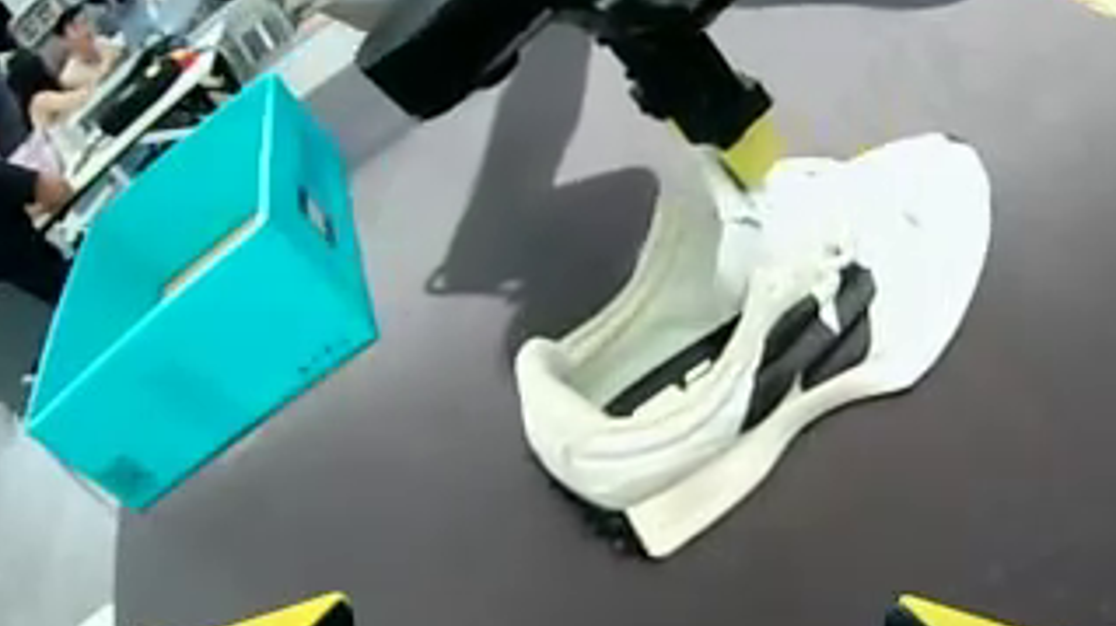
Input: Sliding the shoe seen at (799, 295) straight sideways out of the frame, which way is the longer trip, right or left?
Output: left
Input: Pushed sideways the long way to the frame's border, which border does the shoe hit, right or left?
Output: left
